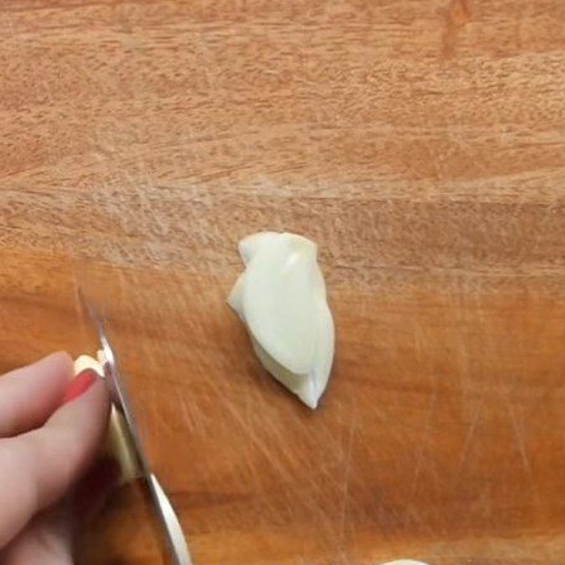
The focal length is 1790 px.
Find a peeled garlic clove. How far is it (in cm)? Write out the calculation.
Pixel: (286, 310)
Edge pixels: (265, 232), (313, 406)
Span in pixels = √((313 - 265)² + (406 - 232)²) = 180 px
Real span ≈ 3.6 cm
Distance from the camera = focal length × real span / span in pixels = 1790 × 3.6 / 180 = 35.8 cm
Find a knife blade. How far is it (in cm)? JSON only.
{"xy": [178, 561], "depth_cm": 34.3}
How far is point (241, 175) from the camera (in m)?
0.364
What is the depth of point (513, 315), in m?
0.360
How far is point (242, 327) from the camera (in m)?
0.362
